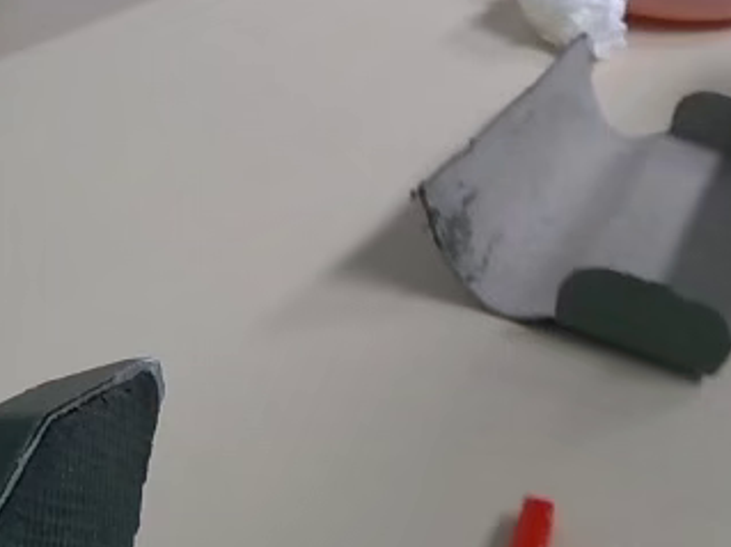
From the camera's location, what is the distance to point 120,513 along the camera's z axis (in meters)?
0.09

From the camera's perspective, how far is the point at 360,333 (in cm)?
29.5

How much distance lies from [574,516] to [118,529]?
173mm

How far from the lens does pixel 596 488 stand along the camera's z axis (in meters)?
0.24

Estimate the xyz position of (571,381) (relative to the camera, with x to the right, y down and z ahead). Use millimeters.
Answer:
(64, 34, 278)

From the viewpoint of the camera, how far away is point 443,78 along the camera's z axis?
18.18 inches

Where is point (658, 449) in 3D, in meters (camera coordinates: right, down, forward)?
(0.084, 0.051, 0.254)

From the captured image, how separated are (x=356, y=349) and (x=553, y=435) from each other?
0.226ft

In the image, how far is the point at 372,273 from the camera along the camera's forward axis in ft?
1.06

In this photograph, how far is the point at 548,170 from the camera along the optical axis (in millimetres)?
368

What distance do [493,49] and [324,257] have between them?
0.711 feet

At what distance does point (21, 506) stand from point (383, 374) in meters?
0.22

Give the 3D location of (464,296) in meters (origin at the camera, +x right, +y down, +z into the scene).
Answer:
(0.034, 0.008, 0.312)

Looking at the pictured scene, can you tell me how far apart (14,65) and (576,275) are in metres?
0.33

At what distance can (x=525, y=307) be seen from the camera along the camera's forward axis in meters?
0.30

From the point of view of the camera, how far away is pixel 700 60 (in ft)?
1.59

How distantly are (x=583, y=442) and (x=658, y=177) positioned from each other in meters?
0.16

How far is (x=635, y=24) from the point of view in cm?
52.5
